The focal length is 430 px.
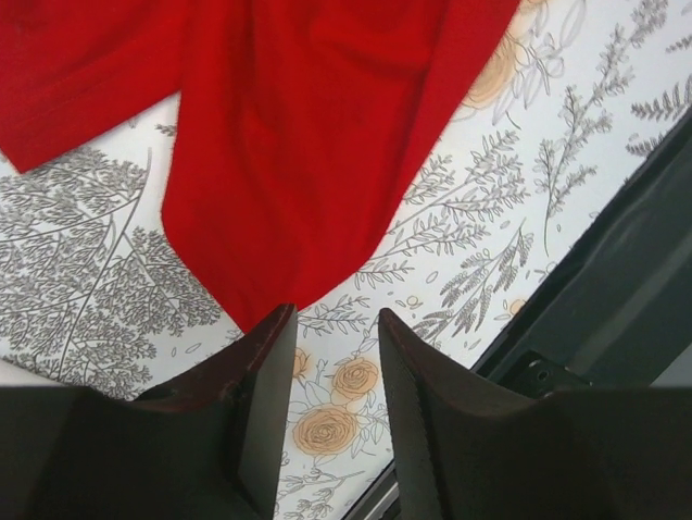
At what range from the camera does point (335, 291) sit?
22.0 centimetres

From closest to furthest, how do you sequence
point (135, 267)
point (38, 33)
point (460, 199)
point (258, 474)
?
1. point (258, 474)
2. point (38, 33)
3. point (135, 267)
4. point (460, 199)

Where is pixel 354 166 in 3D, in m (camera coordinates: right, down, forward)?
(0.004, -0.043, 0.196)

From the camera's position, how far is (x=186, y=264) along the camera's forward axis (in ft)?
0.64

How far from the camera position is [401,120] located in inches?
7.60

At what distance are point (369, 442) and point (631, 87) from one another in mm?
243

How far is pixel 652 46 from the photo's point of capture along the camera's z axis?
206mm

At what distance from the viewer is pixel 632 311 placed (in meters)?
0.27

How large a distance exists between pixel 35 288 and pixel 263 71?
140 millimetres

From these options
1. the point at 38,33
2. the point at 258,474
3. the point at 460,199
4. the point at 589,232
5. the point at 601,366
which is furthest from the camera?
the point at 601,366

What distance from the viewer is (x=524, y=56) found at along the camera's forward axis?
0.20 m

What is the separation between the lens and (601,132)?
0.22 metres

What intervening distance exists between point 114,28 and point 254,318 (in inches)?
5.32

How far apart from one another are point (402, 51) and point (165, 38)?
95 mm

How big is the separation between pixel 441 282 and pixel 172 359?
147 mm

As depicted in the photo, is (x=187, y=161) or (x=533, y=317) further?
(x=533, y=317)

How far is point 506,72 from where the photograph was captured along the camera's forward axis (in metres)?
0.20

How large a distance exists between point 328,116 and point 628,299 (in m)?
0.22

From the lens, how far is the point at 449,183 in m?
0.21

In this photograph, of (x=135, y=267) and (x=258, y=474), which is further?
(x=135, y=267)

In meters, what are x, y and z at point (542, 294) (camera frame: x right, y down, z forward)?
(0.115, 0.020, 0.250)

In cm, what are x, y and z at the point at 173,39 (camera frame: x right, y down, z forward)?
(-6.6, -8.4, 16.1)

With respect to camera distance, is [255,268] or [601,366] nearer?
[255,268]
